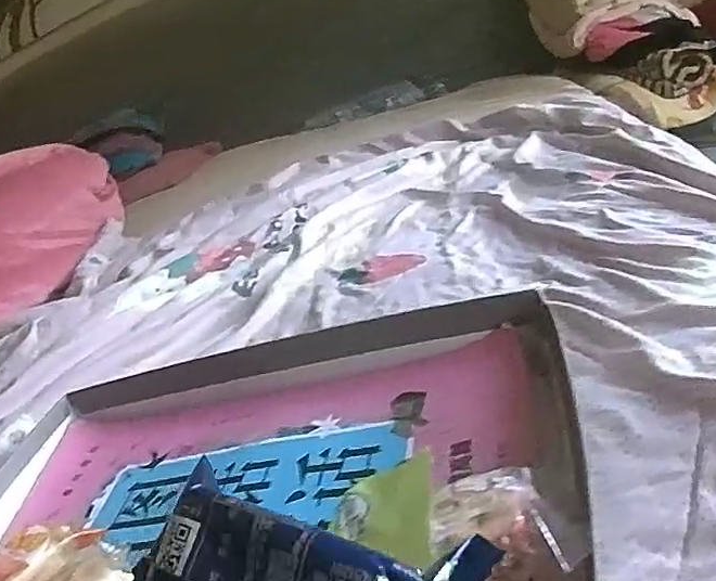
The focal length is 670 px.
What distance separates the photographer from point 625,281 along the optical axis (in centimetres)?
37.6

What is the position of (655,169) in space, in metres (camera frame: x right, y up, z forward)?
(0.285, 0.130, 0.595)

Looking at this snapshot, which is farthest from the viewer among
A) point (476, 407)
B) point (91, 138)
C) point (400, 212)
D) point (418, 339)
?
point (91, 138)

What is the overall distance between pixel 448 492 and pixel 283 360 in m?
0.19

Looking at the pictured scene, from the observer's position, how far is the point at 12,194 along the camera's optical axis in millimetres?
967

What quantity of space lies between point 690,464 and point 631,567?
52mm

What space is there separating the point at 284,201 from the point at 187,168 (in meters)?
1.21

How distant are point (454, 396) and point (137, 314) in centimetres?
37.8

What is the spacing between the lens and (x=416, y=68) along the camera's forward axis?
201.5 centimetres

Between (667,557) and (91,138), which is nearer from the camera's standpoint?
(667,557)

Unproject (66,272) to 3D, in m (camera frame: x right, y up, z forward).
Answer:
(-0.432, 0.042, 0.939)

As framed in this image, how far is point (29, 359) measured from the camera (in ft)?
1.89

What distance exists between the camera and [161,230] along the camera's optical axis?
3.510ft

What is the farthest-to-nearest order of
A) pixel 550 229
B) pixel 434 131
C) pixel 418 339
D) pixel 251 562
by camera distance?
pixel 434 131, pixel 550 229, pixel 418 339, pixel 251 562

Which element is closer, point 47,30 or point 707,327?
point 707,327

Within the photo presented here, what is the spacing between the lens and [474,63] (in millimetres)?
1983

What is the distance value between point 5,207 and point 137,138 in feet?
3.76

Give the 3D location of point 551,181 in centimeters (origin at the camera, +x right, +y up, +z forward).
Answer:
(18.9, 11.3, 63.4)

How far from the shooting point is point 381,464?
0.28m

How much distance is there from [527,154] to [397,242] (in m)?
0.25

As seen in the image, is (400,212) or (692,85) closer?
(400,212)

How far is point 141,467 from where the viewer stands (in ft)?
1.12

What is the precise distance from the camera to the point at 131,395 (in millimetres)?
395
